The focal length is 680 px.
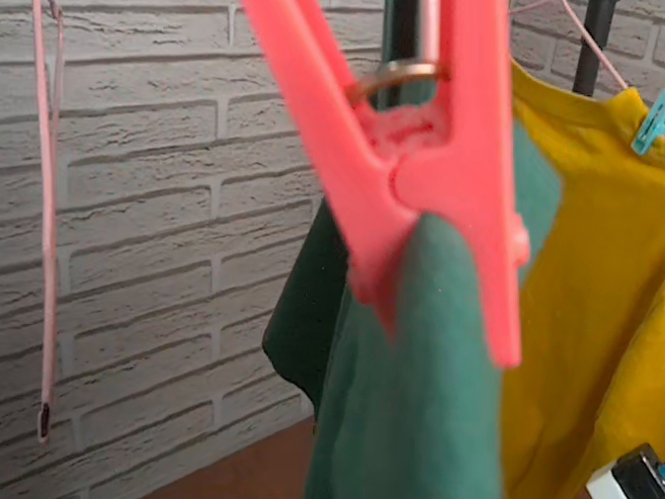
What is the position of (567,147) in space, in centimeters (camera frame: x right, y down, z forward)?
(20.7, -8.4, 57.1)

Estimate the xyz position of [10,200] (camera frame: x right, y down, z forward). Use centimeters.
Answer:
(-29.4, -4.5, 67.8)

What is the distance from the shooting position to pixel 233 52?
2.459ft

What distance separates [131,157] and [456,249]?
0.686 metres

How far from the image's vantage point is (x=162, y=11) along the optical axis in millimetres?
684

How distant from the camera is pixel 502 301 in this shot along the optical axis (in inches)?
3.68

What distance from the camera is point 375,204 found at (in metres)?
0.093

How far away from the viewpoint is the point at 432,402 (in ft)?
0.262

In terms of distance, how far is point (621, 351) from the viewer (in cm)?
55.6

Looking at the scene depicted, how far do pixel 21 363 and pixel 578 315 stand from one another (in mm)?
557

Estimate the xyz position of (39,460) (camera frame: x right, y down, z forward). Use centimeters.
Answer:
(-30.9, 21.0, 80.2)

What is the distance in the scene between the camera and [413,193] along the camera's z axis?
9.1cm

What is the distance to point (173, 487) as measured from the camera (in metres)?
0.874

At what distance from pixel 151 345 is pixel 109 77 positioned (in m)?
0.303

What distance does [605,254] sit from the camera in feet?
1.819
